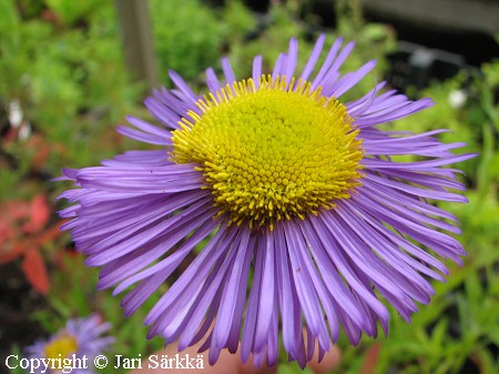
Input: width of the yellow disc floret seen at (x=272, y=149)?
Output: Approx. 2.0 centimeters.
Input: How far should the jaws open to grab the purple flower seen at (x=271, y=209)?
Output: Approx. 4.2 centimeters.
